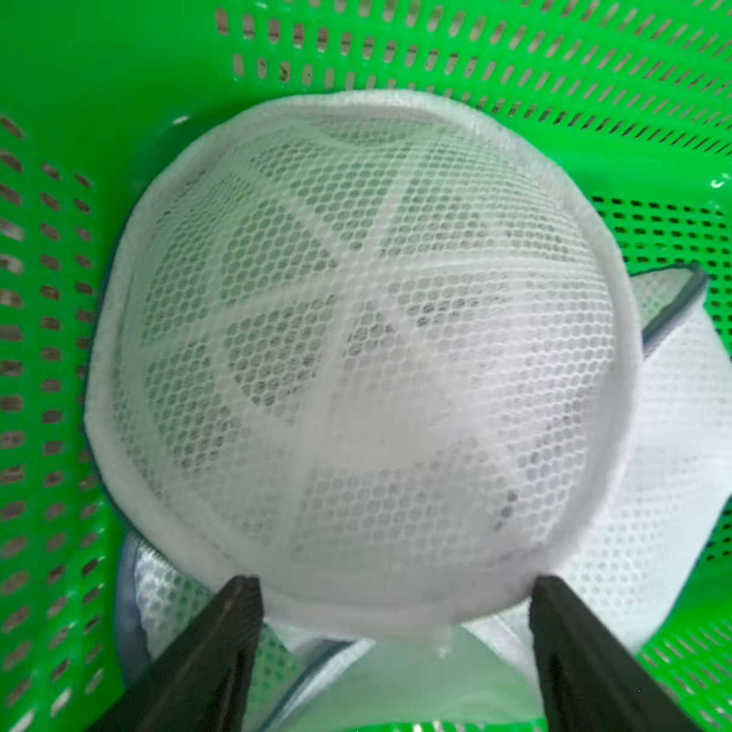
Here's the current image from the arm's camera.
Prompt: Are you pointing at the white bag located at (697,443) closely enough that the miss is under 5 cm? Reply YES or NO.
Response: NO.

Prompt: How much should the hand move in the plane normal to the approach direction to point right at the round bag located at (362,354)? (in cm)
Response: Left 0.8 cm; up 4.8 cm.

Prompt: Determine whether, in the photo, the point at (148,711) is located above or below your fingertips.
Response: Below.

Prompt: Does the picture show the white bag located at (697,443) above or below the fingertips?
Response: Above.

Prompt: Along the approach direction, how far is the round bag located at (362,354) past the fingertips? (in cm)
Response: 2.2 cm.

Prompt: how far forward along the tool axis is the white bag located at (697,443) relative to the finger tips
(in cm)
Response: 4.0 cm.

